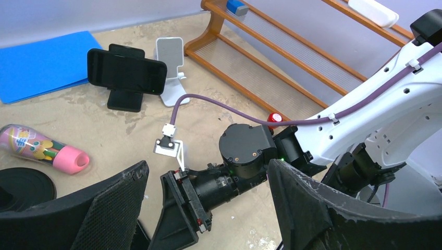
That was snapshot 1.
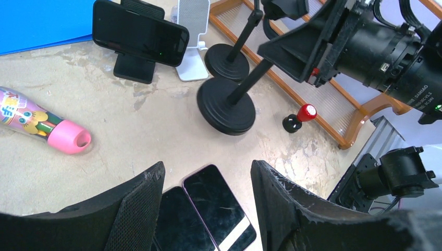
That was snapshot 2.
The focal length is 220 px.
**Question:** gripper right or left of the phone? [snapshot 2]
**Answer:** right

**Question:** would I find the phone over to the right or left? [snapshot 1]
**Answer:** left

